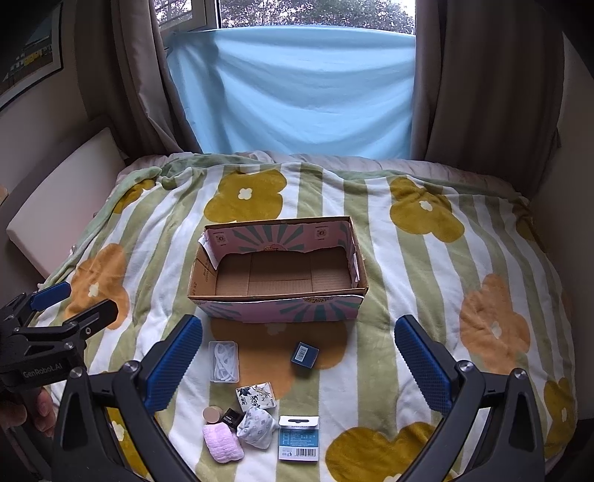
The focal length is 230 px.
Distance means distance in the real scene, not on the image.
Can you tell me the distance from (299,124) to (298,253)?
71.6 cm

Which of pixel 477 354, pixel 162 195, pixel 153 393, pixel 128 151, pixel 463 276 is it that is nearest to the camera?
pixel 153 393

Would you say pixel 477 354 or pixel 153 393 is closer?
pixel 153 393

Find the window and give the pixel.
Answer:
[281,13]

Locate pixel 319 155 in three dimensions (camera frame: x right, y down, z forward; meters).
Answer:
(0.078, -0.343, 0.762)

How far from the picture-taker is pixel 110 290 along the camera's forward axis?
0.428m

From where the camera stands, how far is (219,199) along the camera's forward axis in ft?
2.007

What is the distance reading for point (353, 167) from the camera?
2.430 ft

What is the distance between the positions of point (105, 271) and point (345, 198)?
69.9cm

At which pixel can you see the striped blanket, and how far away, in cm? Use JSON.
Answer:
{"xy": [408, 267], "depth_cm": 50.0}

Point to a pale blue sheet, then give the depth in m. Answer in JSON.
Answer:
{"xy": [297, 92], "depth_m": 0.804}

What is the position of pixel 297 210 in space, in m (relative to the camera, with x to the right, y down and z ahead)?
(-0.001, -0.114, 0.609)

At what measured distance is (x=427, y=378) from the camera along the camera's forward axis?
8.1cm

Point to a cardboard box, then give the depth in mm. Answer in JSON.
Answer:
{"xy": [278, 267], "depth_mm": 482}

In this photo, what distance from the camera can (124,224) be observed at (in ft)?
1.713

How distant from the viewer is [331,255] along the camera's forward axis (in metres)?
0.499

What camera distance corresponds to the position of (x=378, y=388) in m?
0.340

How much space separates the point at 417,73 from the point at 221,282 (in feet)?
3.356

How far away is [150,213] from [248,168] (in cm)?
34.0

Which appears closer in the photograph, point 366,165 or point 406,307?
point 406,307

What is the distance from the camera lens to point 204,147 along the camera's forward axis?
2.954ft
